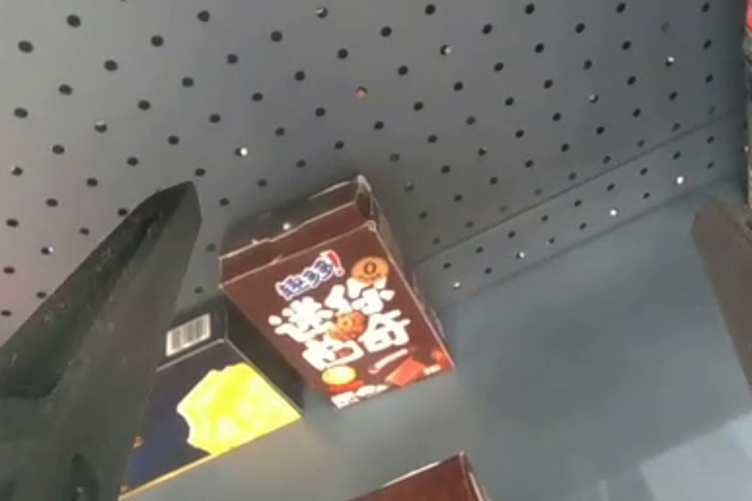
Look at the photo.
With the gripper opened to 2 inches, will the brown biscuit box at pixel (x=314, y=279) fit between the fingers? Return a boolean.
false
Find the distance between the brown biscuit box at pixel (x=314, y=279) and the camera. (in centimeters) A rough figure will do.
36 centimeters
